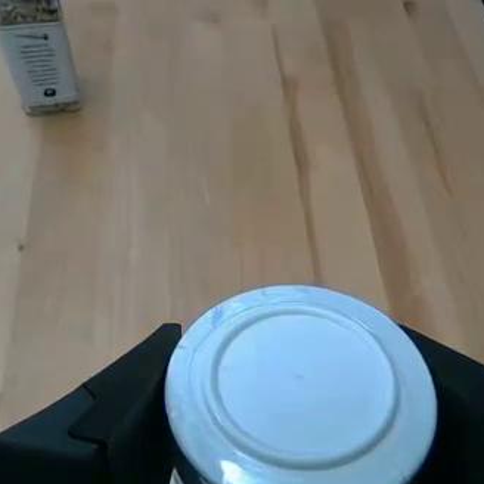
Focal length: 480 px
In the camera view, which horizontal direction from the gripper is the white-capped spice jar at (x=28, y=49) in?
left
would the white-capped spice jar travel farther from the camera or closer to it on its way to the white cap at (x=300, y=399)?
closer
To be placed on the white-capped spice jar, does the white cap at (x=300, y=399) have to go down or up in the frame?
up
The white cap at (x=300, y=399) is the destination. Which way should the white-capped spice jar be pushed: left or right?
right
